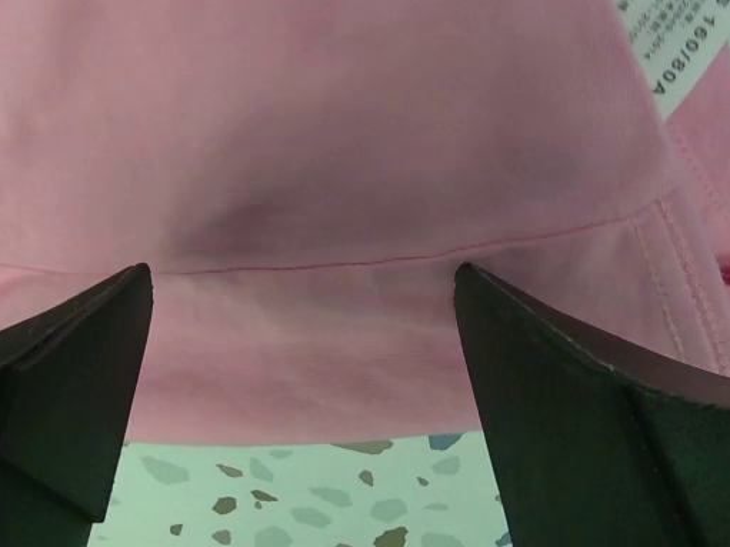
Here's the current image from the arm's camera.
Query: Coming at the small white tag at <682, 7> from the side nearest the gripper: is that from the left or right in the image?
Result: left
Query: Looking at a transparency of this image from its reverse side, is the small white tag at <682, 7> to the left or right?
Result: left
